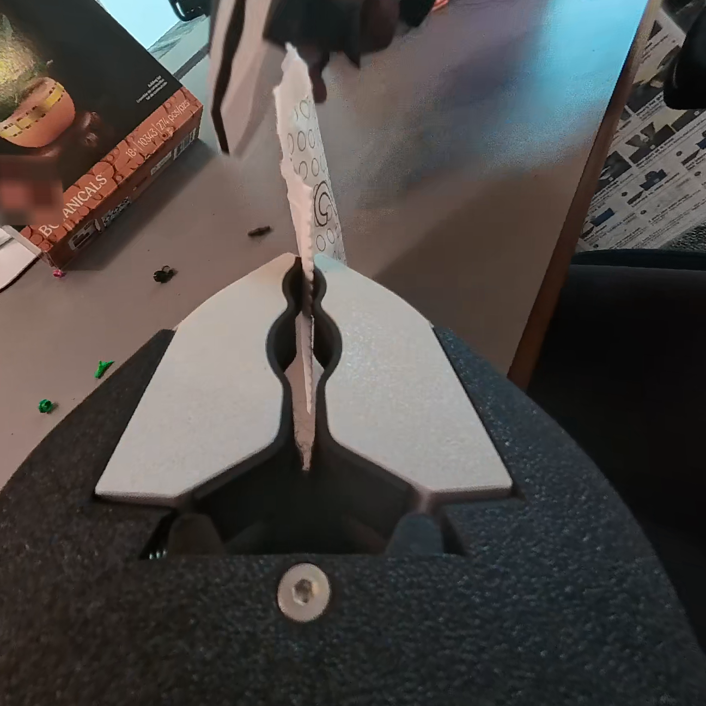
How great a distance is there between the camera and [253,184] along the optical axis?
12.33 inches

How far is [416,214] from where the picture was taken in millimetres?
230

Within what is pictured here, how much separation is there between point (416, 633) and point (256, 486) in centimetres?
3.1

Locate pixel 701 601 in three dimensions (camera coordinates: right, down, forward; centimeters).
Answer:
(13.8, 9.6, 21.4)

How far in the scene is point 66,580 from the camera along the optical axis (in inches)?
2.19

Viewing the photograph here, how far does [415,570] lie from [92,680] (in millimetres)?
35

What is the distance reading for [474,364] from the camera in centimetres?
9.0

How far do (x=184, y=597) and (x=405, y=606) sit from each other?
25 millimetres

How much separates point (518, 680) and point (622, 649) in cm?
1.5

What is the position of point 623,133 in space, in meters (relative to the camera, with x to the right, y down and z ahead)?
(0.408, -0.348, 0.683)

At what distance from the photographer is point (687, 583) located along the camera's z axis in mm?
221

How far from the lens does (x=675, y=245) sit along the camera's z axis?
91.4 centimetres

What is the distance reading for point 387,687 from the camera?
0.161ft

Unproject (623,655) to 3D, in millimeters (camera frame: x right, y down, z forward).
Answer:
(26, 29, 53)

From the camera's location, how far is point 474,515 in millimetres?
68

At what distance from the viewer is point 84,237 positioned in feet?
1.128
